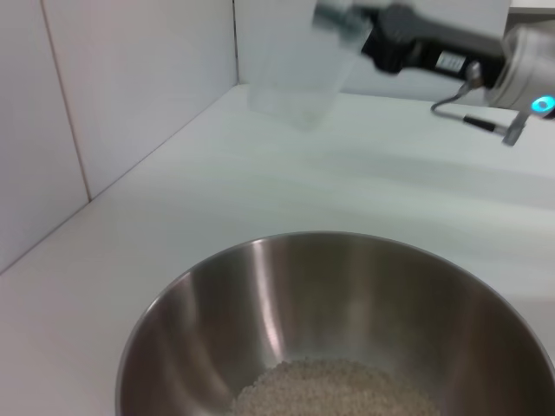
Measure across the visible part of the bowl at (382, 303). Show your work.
Physical span ~ 21.6 cm
Edges: (137, 324), (525, 324)
Span in pixels = 525 - 137 = 388 px
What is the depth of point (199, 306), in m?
0.34
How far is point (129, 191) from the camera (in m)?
0.60
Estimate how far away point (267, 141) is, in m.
0.70
